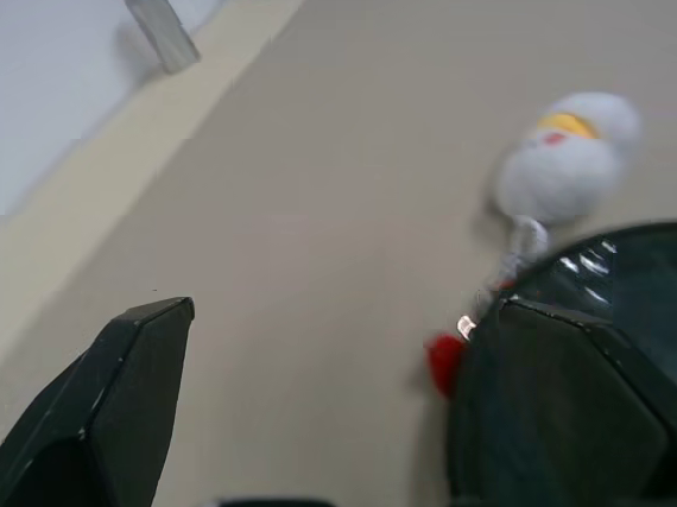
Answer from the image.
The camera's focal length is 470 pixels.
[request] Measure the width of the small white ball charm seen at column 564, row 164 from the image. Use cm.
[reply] approximately 5 cm
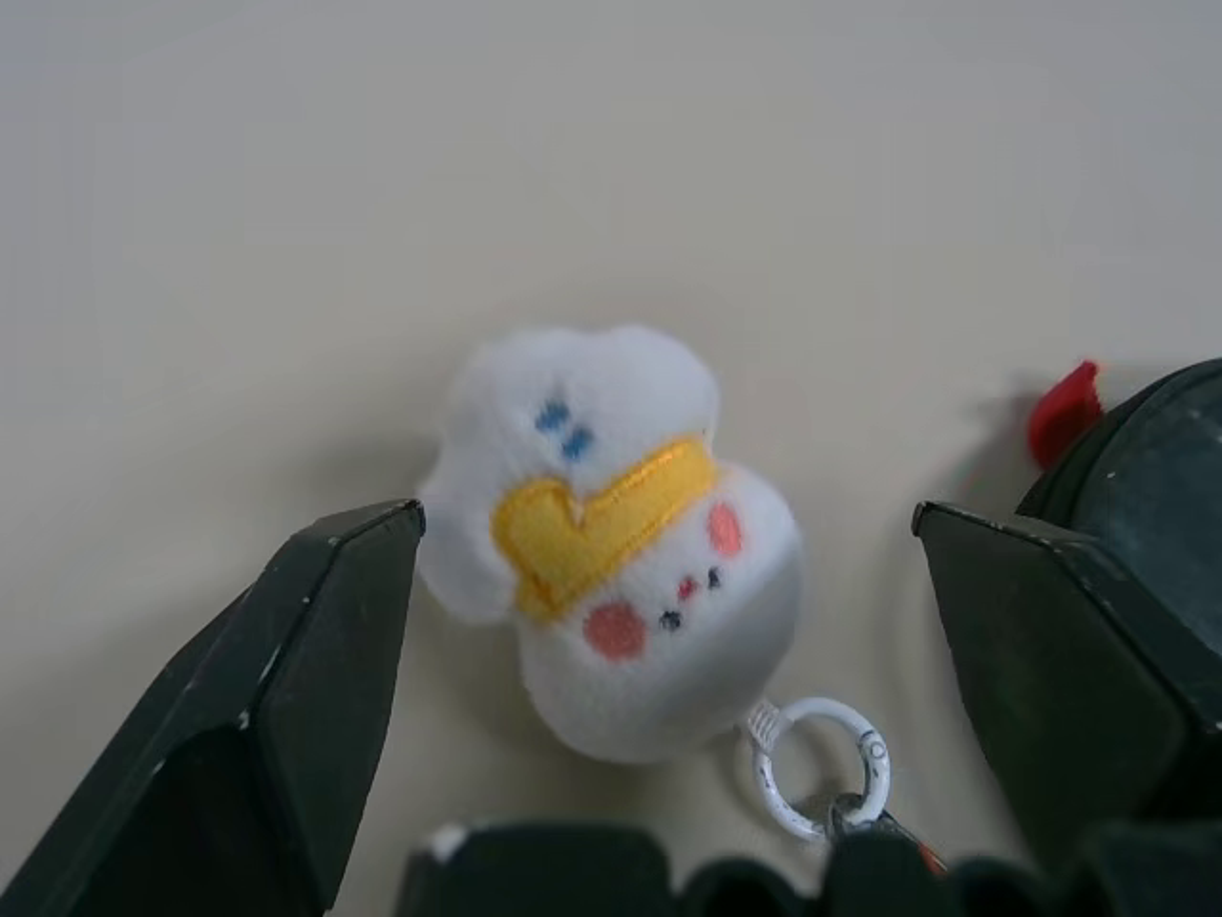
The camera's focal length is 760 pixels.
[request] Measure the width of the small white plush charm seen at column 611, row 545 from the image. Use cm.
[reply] approximately 5 cm
